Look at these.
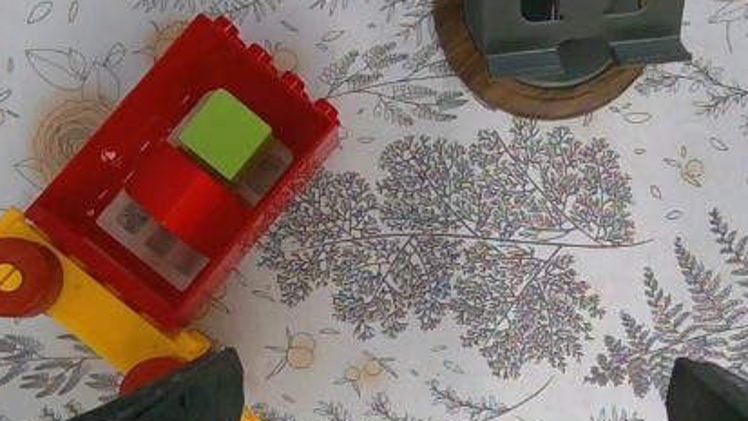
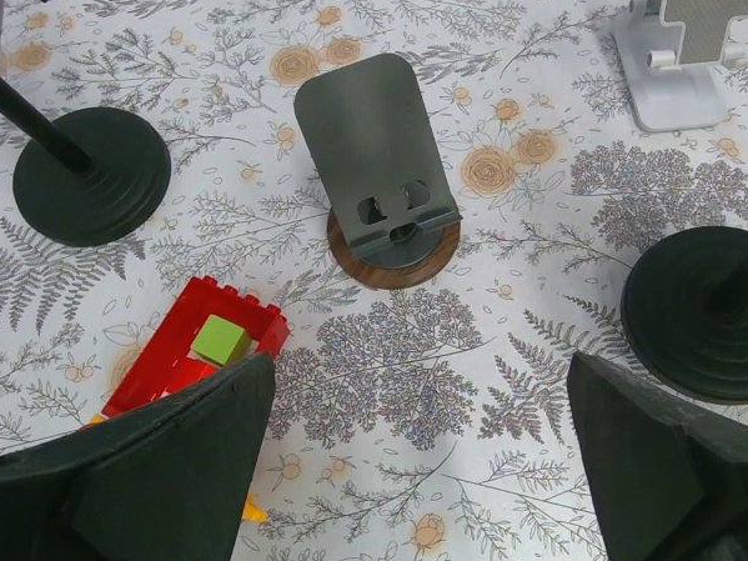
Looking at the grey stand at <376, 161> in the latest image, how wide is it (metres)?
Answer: around 0.067 meters
